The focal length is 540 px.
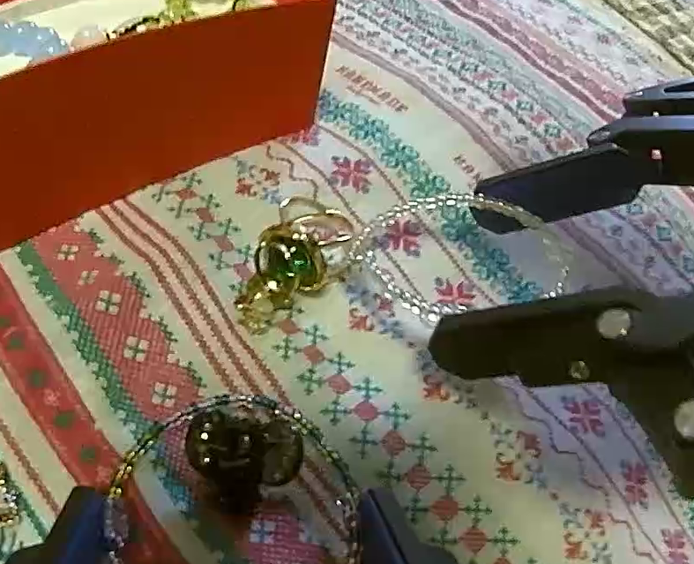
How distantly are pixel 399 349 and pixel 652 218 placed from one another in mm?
157

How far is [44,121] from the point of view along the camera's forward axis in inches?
4.81

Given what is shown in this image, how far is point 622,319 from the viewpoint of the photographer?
0.098 metres

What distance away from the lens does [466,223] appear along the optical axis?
194 millimetres

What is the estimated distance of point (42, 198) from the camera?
0.139 meters

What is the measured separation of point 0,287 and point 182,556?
9.1 cm

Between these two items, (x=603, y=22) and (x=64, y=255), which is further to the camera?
(x=603, y=22)

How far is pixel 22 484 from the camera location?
4.00 inches

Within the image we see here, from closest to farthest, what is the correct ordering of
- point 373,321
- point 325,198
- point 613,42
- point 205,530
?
point 205,530 < point 373,321 < point 325,198 < point 613,42

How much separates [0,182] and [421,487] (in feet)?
0.451

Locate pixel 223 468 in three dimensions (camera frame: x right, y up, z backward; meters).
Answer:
(-0.025, -0.038, -0.105)

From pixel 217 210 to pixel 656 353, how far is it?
12.9 cm

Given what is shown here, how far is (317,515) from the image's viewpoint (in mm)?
118

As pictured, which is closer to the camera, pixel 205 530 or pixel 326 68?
pixel 205 530

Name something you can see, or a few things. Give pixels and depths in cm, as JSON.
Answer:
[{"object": "green stone", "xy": [291, 259], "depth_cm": 14.9}, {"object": "red box", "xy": [40, 161], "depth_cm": 13.0}, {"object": "dark charm", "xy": [238, 452], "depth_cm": 10.6}]

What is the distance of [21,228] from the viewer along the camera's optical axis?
13.9 centimetres

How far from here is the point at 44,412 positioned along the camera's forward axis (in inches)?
4.46

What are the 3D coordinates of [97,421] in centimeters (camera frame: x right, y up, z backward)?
(-5.9, -3.3, -11.6)
